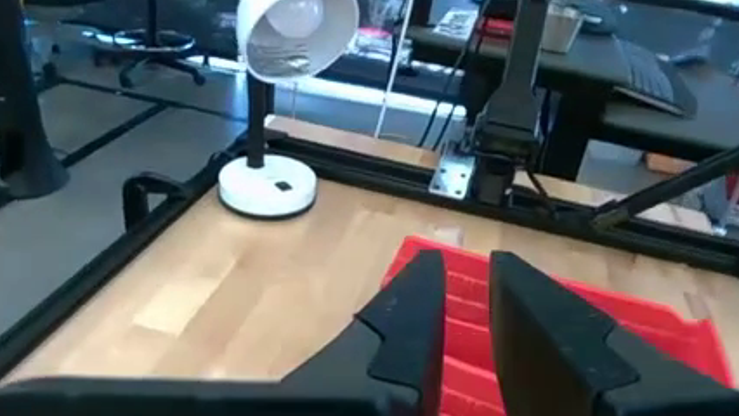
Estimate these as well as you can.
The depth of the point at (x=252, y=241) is 0.674 meters.
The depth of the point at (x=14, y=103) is 2.168 meters.
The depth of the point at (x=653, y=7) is 3.115 meters.
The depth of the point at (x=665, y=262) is 0.733 meters.
